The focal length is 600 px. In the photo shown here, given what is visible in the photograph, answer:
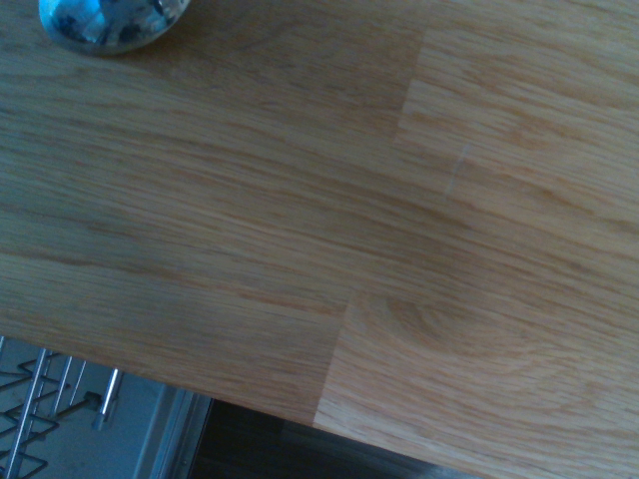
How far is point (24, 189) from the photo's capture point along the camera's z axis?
0.705 feet

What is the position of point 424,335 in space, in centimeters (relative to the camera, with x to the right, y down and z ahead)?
(3.7, 3.6, 21.3)

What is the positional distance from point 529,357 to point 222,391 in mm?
108

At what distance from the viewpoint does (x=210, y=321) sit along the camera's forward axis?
0.214m

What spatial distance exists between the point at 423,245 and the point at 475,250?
0.060 ft

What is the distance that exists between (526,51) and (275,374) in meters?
0.144

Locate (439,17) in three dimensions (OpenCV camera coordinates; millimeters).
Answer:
(42, -76, 215)

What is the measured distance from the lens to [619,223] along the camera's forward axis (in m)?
0.213

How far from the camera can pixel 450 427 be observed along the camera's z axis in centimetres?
21.1

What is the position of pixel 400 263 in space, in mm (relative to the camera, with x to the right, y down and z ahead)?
(28, 11, 214)

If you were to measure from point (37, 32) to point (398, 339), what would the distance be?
168 millimetres

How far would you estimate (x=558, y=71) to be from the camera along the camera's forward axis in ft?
0.702

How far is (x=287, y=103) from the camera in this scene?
0.214 meters

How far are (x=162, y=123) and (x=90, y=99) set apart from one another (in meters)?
0.027

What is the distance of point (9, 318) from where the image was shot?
0.215 meters

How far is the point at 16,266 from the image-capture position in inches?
8.49

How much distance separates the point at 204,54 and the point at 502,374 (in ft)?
0.504

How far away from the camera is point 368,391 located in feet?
0.696
